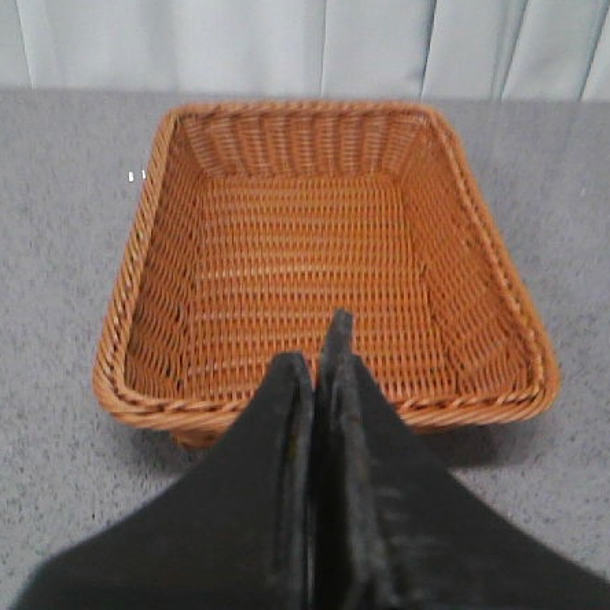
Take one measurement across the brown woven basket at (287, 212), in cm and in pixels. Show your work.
Physical size ≈ 24.2 cm
Opposite edges: (117, 280), (508, 255)
Size in the image = sqrt((508 - 117)^2 + (280 - 255)^2) = 392 px
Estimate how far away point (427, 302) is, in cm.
47.2
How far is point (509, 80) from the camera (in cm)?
76.5
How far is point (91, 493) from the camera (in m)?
0.363
